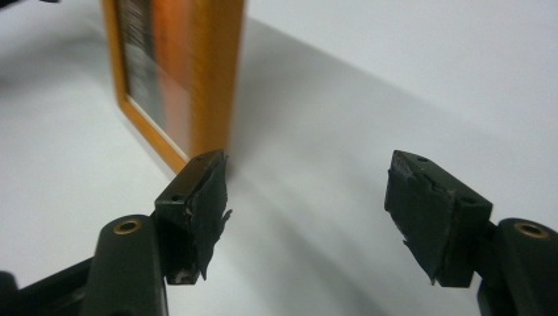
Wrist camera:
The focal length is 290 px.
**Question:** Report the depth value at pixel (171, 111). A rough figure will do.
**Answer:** 17 centimetres

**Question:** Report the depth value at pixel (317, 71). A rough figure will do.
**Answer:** 24 centimetres

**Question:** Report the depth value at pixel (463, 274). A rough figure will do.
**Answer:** 7 centimetres

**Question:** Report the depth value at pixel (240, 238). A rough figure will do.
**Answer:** 17 centimetres

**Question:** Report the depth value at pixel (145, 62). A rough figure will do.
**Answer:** 18 centimetres

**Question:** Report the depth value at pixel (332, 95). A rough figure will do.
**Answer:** 22 centimetres

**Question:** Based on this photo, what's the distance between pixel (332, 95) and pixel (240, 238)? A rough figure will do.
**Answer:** 13 centimetres

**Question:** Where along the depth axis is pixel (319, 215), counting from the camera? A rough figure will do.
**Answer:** 17 centimetres

